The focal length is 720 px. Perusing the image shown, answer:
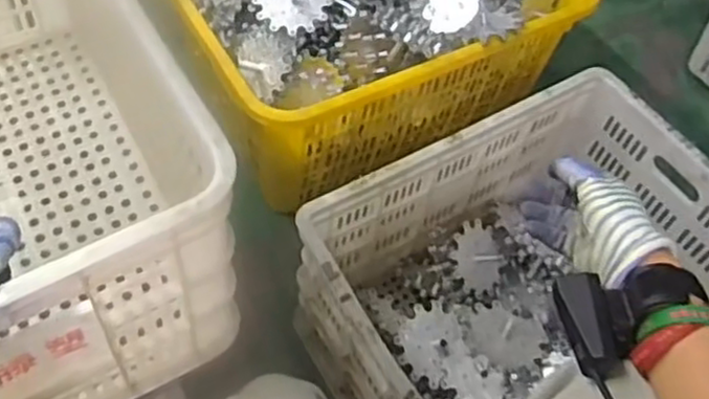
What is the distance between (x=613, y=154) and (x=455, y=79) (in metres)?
0.322

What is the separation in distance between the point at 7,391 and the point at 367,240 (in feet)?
2.562

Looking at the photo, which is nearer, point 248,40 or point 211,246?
point 211,246

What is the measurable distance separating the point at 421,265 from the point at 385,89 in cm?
36.0

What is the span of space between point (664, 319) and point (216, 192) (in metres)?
0.313

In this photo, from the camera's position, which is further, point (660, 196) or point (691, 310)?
point (660, 196)

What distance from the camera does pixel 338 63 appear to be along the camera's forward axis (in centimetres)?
134.1

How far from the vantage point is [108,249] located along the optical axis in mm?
477

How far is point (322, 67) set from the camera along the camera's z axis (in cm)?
134.8

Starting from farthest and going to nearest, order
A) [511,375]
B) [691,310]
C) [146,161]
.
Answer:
[511,375]
[146,161]
[691,310]

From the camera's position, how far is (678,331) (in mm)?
505

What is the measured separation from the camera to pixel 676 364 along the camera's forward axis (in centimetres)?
49.6

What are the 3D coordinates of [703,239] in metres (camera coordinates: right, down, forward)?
(0.576, 0.058, 1.267)

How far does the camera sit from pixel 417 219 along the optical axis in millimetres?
1341

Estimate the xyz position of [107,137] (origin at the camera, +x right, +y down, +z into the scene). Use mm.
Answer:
(-298, -76, 842)

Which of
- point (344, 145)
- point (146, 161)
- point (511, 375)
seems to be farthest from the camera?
point (344, 145)

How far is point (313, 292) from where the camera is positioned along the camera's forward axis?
1.212m

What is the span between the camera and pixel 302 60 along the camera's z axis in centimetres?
135.0

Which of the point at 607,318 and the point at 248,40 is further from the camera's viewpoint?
the point at 248,40

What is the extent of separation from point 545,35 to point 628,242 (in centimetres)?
95.9

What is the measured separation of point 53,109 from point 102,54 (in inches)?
4.11

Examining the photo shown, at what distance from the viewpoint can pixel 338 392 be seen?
4.310ft

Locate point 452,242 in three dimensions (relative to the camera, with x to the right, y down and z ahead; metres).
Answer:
(0.178, 0.073, 1.379)
